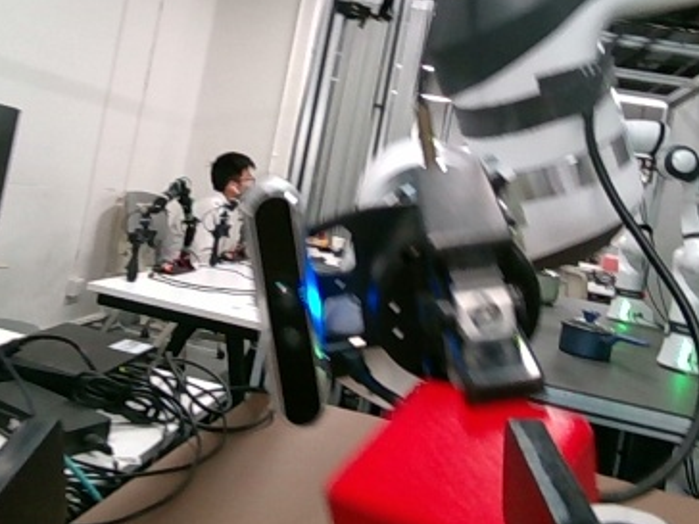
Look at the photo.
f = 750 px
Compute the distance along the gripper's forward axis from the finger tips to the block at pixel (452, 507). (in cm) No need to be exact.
5 cm
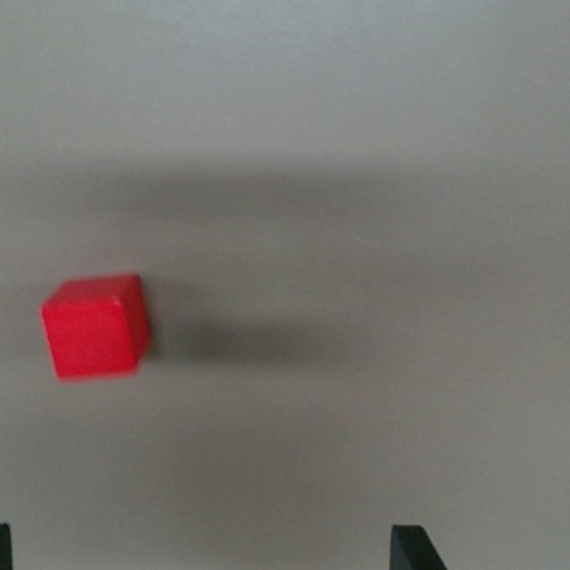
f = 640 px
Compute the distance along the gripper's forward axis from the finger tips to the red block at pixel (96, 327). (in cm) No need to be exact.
20 cm
